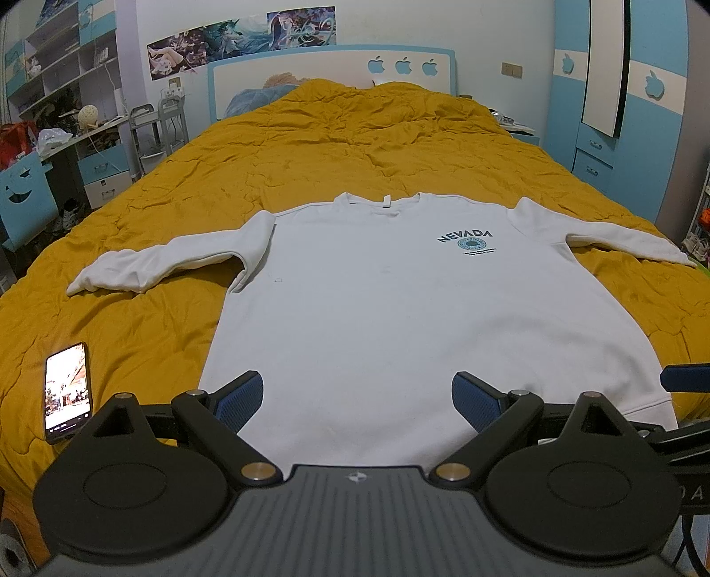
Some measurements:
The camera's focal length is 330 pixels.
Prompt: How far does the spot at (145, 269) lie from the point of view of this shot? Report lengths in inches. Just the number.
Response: 17.6

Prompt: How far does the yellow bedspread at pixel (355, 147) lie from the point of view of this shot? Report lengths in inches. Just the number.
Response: 41.0

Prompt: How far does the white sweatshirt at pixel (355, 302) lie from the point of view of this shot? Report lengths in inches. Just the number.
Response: 14.8

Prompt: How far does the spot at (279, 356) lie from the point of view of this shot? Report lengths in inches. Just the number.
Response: 12.0

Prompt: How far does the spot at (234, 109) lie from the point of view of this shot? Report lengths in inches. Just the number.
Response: 54.3

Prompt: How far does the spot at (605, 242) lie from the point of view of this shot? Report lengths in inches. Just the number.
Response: 17.8

